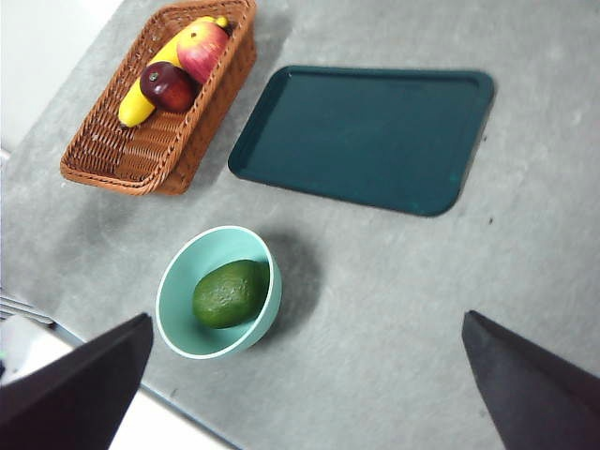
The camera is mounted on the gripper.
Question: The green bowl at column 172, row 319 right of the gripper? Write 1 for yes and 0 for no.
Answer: 0

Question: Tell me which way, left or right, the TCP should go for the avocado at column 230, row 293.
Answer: left

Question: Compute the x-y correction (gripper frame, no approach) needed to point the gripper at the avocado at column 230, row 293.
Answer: left 6.8 centimetres, down 11.8 centimetres

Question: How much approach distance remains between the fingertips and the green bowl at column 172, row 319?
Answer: 22.1 centimetres

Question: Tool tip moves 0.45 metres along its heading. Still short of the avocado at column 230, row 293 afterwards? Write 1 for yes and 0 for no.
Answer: 0

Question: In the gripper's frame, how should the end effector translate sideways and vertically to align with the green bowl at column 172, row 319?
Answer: left 12.2 centimetres, down 14.6 centimetres

